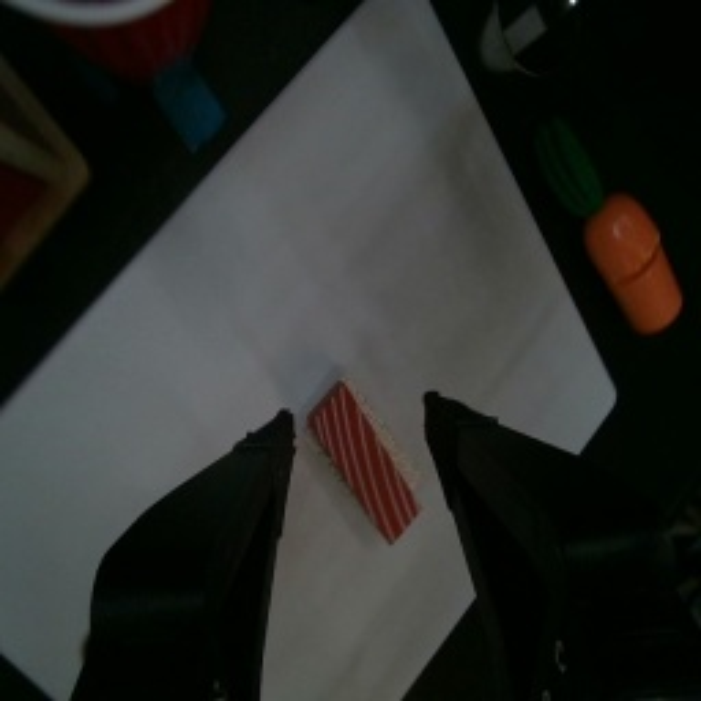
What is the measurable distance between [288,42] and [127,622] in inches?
8.32

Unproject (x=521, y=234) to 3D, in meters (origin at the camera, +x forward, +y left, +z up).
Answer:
(0.254, -0.101, 0.053)

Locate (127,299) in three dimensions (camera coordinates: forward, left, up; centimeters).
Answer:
(21.4, 11.3, 2.0)

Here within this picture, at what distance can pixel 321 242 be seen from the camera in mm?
230

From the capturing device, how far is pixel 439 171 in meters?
0.24

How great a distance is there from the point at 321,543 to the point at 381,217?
0.14 metres

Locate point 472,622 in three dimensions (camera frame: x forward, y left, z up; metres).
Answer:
(0.286, -0.081, -0.135)

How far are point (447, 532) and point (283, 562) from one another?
0.10 m

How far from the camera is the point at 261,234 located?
0.22 m

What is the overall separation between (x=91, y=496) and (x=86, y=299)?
7.7cm

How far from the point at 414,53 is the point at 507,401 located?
161mm

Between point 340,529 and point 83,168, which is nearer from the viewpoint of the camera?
point 83,168

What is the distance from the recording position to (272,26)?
214mm

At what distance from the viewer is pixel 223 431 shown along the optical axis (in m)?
0.23

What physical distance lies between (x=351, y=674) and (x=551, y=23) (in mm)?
305

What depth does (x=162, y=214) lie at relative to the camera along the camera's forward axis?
0.21 metres

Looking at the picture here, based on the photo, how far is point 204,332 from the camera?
22.3cm

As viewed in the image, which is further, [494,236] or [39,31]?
[494,236]

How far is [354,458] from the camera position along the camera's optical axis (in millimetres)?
227

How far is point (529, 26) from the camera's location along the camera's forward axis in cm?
22.1
